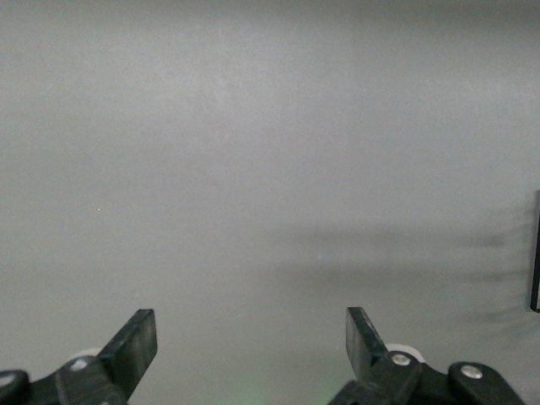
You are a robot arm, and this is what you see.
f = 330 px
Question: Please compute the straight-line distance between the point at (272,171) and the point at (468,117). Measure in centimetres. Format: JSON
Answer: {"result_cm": 33.6}

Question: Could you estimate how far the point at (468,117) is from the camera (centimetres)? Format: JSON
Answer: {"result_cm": 53.5}

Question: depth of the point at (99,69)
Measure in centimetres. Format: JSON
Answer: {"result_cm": 53.4}

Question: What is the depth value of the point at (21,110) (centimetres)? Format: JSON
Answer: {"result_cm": 54.9}

